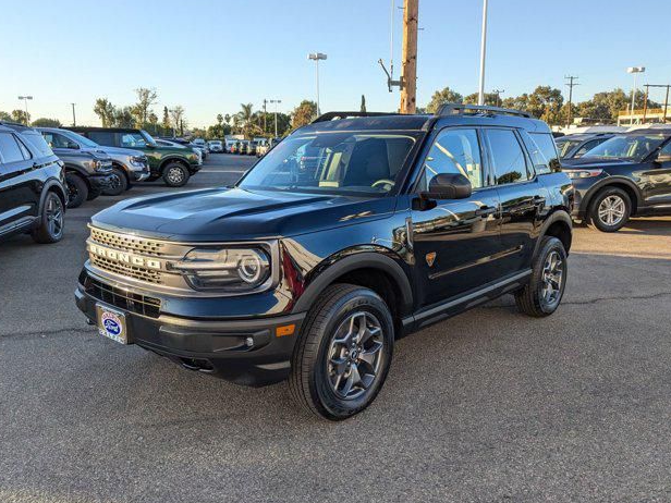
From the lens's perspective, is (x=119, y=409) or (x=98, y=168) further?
(x=98, y=168)

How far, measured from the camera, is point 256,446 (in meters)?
2.97

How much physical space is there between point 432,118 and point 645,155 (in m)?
8.50

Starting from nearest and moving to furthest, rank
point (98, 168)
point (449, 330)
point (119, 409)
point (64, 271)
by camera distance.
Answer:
point (119, 409)
point (449, 330)
point (64, 271)
point (98, 168)

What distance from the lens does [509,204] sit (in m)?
4.46

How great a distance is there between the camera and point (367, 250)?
320 centimetres

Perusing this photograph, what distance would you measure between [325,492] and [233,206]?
5.45 ft

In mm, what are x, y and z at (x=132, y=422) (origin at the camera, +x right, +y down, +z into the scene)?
(-1179, 996, 3193)

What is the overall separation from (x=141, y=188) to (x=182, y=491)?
1713 cm

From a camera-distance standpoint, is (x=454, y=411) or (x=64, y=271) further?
(x=64, y=271)

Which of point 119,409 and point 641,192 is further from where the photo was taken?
point 641,192

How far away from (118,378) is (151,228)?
1351 mm

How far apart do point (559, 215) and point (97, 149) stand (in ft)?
38.7

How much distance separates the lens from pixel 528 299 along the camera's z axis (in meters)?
5.07

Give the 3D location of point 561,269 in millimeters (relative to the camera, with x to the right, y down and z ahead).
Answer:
(2218, 176, 5395)

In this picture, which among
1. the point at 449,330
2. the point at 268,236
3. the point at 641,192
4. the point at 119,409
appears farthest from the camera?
the point at 641,192

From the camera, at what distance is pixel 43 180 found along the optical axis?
7955 millimetres

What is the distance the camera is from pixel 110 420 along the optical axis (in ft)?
10.5

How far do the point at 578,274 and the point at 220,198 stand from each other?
5219 mm

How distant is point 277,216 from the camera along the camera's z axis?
2964 millimetres

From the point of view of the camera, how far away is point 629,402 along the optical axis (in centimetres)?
351

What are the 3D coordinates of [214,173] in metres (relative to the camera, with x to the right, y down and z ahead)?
(-5.62, -3.60, 25.43)

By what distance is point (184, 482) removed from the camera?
2.65m
